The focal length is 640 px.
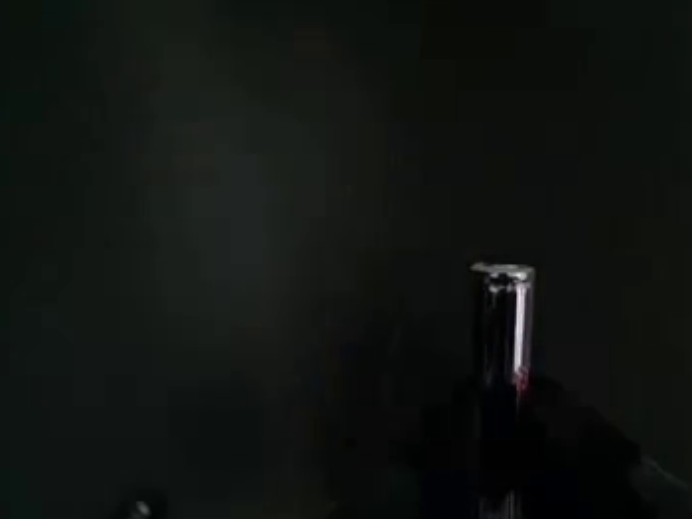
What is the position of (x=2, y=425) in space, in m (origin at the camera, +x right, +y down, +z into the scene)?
(-0.094, 0.046, 0.185)

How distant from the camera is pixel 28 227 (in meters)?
0.19

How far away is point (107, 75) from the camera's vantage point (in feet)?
0.65

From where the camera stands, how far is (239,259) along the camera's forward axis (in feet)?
0.62

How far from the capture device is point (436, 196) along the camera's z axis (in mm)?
191

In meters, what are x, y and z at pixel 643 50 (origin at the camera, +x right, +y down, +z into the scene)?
(0.095, -0.067, 0.196)

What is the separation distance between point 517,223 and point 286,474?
100mm

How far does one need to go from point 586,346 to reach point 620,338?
0.43 inches

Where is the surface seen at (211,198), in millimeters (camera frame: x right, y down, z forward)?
(-38, -17, 192)

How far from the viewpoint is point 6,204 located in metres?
0.19

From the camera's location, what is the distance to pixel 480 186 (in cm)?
19.2

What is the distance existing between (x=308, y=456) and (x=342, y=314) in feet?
0.14

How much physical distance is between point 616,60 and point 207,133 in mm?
128

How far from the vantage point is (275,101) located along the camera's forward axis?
0.20m

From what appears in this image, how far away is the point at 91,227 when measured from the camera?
192 millimetres

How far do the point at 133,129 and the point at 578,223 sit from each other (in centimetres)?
13.5

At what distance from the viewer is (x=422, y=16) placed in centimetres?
19.8

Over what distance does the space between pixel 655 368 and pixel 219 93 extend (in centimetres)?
15.5
